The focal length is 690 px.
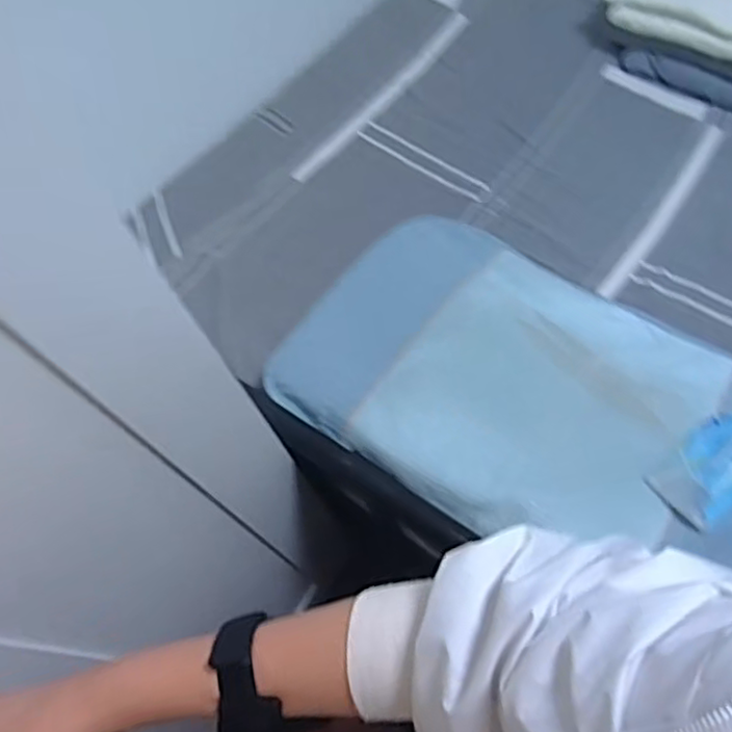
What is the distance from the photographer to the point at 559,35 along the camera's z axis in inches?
53.52

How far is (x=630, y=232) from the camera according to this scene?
1.167 meters

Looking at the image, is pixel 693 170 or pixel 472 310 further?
pixel 693 170

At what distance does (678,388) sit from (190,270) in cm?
79.0

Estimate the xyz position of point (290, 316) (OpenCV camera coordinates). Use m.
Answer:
(-0.117, -0.083, 1.127)

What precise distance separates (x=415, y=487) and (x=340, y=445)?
11.7 cm

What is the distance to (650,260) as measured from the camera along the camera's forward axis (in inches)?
43.56

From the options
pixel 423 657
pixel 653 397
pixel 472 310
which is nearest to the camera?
pixel 423 657

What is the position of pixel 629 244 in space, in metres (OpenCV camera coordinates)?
(0.463, -0.213, 1.143)

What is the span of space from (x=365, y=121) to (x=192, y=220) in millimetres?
381

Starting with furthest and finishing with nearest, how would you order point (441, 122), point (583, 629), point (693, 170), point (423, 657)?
point (441, 122), point (693, 170), point (423, 657), point (583, 629)

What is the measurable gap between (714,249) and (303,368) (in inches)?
28.36

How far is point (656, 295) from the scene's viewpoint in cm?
108.6

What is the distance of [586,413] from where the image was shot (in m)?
0.925

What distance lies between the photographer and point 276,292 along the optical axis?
1144 millimetres

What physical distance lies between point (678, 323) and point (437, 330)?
0.407 meters

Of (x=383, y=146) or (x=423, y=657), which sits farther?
(x=383, y=146)

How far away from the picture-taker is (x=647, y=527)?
0.836m

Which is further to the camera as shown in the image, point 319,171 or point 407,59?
point 407,59

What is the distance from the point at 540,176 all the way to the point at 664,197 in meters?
0.232

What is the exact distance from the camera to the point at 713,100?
1231 mm

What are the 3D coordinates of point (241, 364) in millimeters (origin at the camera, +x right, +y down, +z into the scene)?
(-182, -6, 1074)

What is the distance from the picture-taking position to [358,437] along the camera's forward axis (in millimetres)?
939
